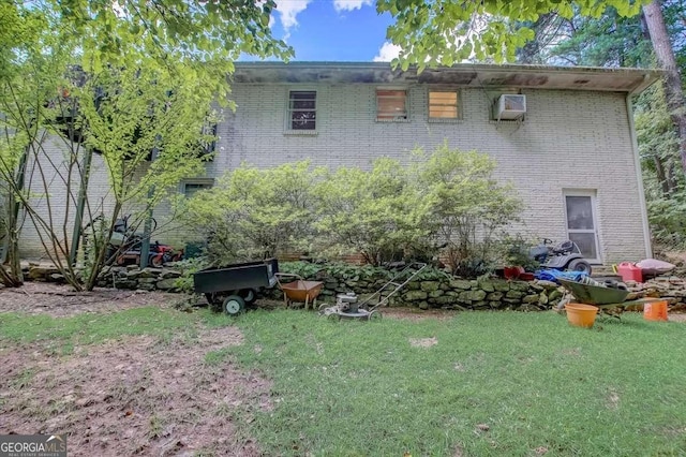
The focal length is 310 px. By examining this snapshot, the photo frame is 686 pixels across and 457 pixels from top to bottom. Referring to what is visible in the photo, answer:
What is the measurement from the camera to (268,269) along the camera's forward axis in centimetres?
502

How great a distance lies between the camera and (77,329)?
13.3ft

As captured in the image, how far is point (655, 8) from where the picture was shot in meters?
9.50

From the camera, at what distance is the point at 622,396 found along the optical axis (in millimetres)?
2615

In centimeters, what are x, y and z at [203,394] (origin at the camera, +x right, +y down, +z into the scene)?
(-117, 139, 263)

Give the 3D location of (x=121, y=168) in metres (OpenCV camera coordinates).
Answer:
(-4.20, -1.13, 5.95)

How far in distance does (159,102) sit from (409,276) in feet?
19.0

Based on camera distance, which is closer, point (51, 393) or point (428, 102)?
point (51, 393)

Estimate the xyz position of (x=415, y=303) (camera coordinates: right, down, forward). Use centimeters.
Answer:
(138, 143, 600)

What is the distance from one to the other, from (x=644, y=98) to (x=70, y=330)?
57.7ft

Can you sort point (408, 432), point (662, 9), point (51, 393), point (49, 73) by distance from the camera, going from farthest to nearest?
point (662, 9)
point (49, 73)
point (51, 393)
point (408, 432)

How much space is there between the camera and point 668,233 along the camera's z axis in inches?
442

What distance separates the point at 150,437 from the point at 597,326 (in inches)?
224

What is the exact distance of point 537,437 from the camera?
81.1 inches

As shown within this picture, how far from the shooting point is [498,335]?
4.22 metres

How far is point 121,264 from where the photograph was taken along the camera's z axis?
7602 mm

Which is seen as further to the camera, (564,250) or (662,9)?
(662,9)

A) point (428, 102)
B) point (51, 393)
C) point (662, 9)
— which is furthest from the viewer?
point (662, 9)

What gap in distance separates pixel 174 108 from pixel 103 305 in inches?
148

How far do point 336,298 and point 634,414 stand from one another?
4.34m

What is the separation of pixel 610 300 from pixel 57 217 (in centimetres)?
1268

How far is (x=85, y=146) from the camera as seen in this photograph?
621cm

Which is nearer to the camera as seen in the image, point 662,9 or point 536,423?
point 536,423
